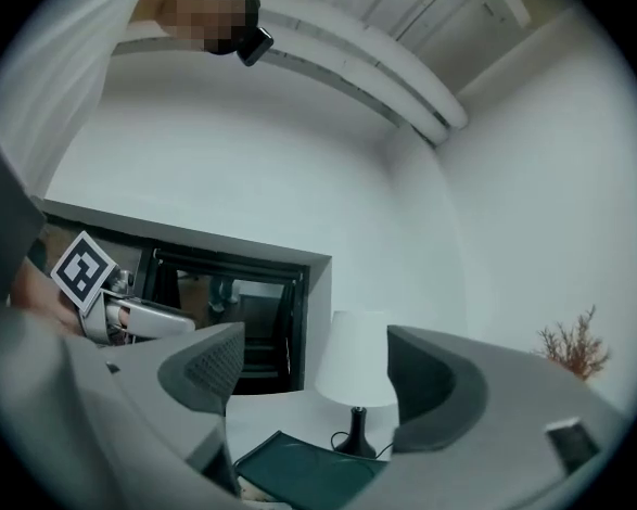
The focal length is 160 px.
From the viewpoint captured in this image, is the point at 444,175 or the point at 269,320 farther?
the point at 269,320

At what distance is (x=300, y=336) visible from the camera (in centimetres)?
89.2

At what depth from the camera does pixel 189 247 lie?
0.730 m

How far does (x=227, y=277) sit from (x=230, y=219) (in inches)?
14.02

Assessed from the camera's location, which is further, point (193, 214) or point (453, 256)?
point (453, 256)

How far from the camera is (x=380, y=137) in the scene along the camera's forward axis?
4.192ft

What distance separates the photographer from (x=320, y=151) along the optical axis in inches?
38.41

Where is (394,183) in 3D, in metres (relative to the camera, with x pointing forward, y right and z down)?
(1.227, 0.640, -0.591)

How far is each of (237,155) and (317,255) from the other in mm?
666

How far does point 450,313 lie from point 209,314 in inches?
67.56

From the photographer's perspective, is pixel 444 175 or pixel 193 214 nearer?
pixel 193 214

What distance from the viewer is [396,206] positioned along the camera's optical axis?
117.7 cm

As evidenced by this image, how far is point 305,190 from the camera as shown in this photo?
82.8 cm

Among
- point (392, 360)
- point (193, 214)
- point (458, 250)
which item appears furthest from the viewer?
point (458, 250)

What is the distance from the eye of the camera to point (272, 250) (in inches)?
29.42

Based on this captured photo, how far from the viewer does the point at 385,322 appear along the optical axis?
0.282 metres

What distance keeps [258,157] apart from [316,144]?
444mm

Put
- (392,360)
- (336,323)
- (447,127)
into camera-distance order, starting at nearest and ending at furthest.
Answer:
(392,360) → (336,323) → (447,127)

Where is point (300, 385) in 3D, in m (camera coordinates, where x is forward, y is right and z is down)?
(0.817, -0.105, 0.772)

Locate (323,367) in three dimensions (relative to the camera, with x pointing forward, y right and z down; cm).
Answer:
(28.7, 1.1, 22.1)

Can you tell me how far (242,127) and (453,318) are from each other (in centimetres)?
162.1

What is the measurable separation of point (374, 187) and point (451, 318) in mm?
989

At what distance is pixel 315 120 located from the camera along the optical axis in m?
1.062
